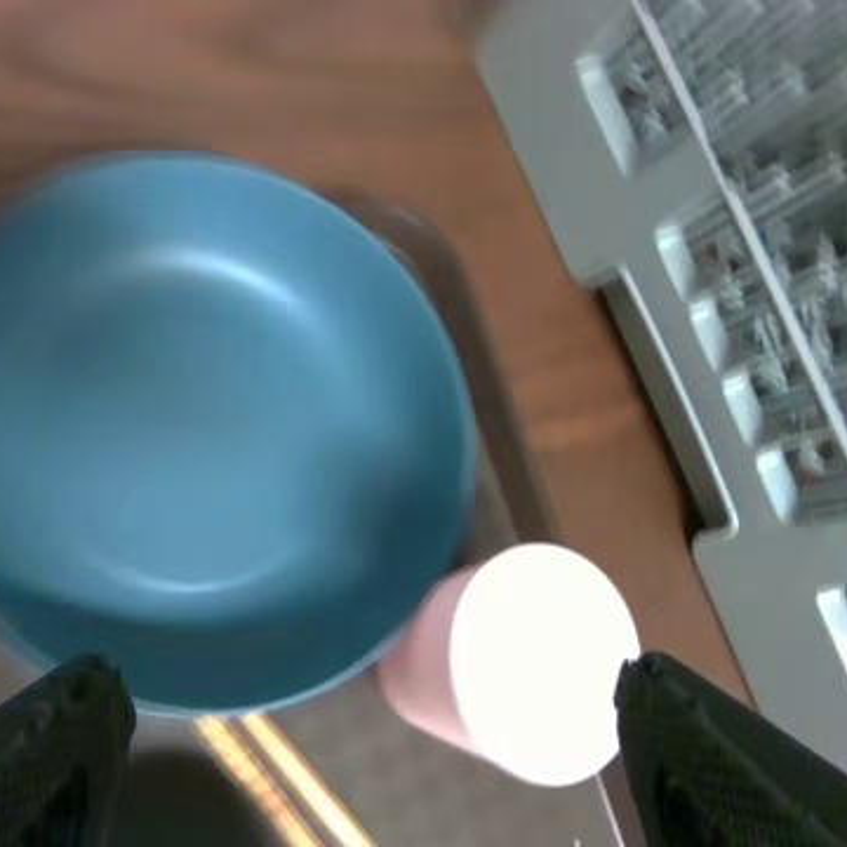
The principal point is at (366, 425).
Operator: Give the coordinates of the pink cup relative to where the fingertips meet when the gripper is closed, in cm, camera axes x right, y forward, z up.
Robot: (4.3, 14.9, -4.4)
